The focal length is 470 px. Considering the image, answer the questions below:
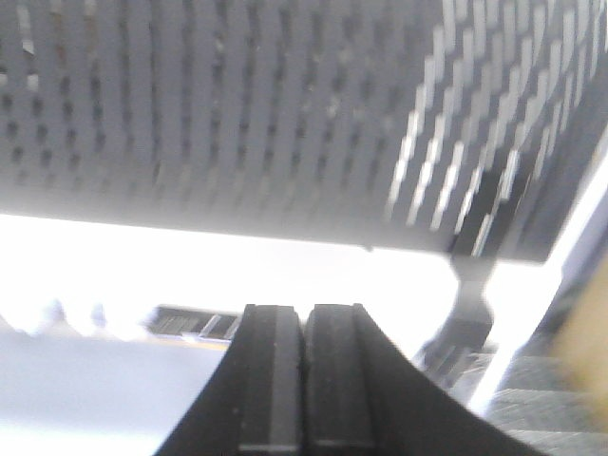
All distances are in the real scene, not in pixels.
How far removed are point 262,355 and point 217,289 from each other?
0.804 feet

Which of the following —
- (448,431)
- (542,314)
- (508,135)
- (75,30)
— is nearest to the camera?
(448,431)

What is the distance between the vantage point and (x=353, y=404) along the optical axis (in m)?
0.077

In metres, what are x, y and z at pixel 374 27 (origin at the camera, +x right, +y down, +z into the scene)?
(0.038, -0.099, 0.251)

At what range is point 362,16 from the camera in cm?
24.8

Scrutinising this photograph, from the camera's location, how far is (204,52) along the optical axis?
254 mm

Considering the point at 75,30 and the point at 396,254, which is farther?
the point at 396,254

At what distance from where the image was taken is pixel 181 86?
0.864ft

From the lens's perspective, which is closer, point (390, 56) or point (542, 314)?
point (390, 56)

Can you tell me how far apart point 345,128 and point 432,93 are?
0.053 metres

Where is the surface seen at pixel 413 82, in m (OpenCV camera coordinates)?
(0.062, -0.073, 0.265)

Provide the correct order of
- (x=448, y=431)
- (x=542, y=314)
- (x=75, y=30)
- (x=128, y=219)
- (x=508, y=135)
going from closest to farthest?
1. (x=448, y=431)
2. (x=75, y=30)
3. (x=508, y=135)
4. (x=128, y=219)
5. (x=542, y=314)

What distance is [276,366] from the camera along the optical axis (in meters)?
0.085

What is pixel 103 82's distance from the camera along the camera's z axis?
0.262 meters

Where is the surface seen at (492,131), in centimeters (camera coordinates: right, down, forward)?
(11.0, -4.8, 27.7)

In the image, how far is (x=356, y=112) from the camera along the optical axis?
273 mm

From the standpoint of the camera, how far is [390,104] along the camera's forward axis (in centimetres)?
27.1

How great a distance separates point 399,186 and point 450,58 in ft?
0.263

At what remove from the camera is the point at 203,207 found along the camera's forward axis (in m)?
0.301

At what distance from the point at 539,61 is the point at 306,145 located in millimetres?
136

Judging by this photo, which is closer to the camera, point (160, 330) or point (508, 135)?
point (508, 135)

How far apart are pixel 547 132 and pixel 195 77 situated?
0.670ft

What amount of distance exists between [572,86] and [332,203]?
0.152 metres
